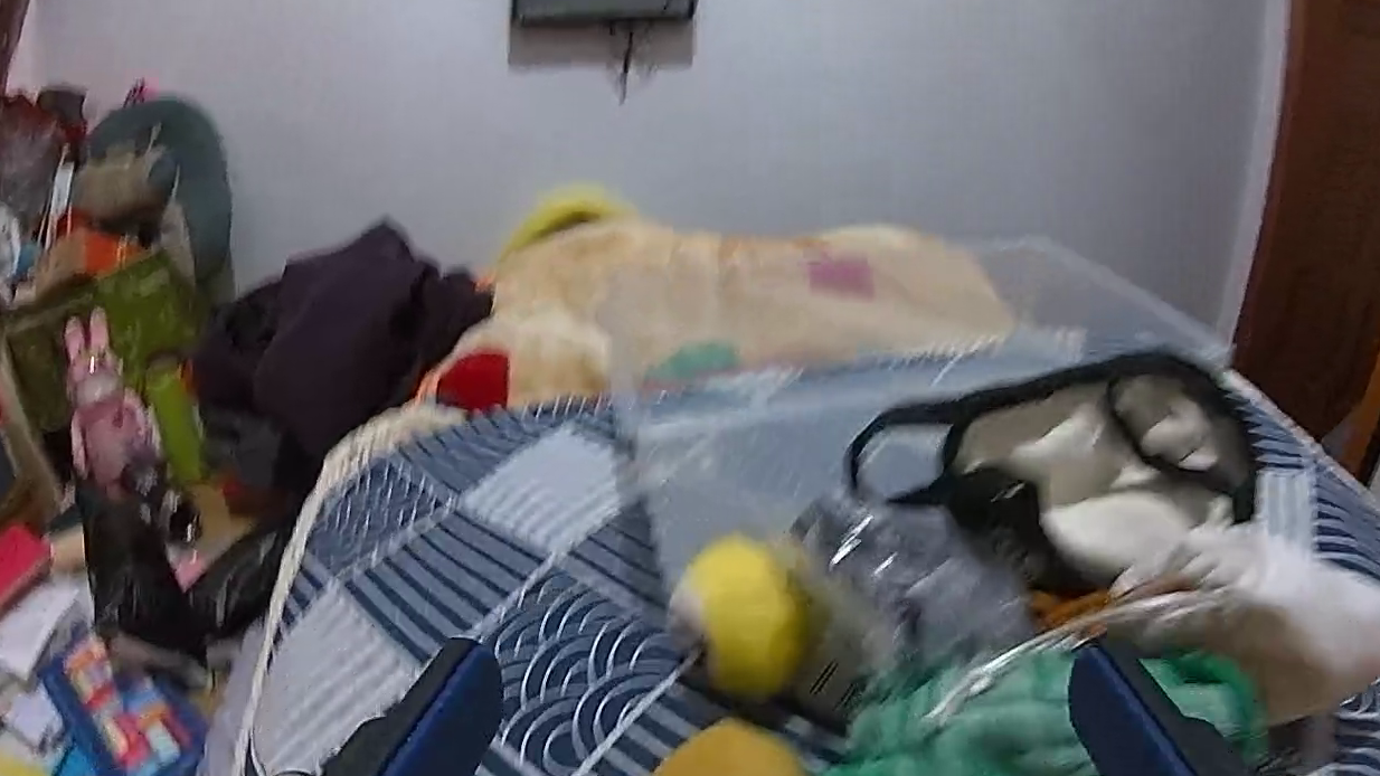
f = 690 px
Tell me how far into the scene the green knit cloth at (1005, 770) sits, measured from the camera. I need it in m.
The green knit cloth at (1005, 770) lies at roughly 0.143 meters from the camera.
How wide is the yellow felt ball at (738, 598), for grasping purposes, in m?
To grasp the yellow felt ball at (738, 598), the gripper must open about 0.033 meters.
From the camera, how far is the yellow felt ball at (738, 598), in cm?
The camera is separated from the yellow felt ball at (738, 598) by 19.5 centimeters.
